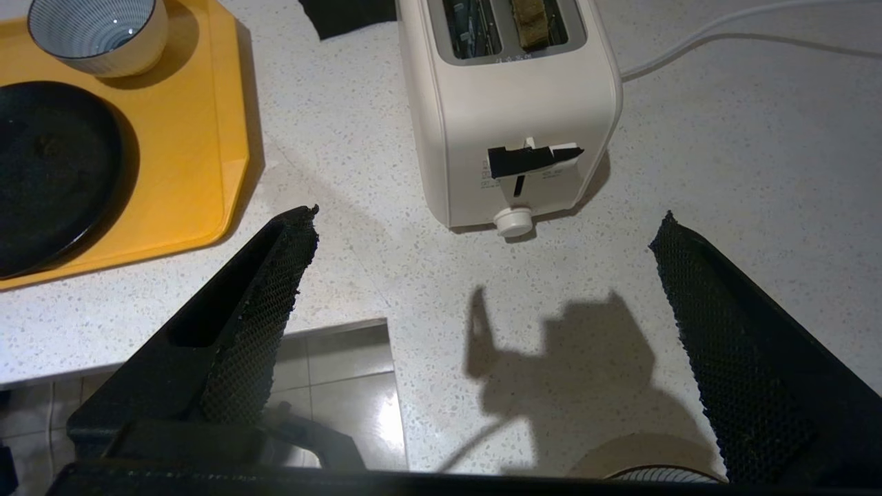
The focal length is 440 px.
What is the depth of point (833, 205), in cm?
42.0
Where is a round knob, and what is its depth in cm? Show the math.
Location: (513, 222)
Edge pixels: (495, 225), (531, 219)
Apparent span = √((531 − 495)² + (225 − 219)²) = 36 px
Real span ≈ 2.9 cm
Distance = focal length × real span ÷ apparent span = 440 × 2.9 ÷ 36 = 35.4 cm
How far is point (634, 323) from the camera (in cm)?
38.9
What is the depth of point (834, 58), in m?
0.470
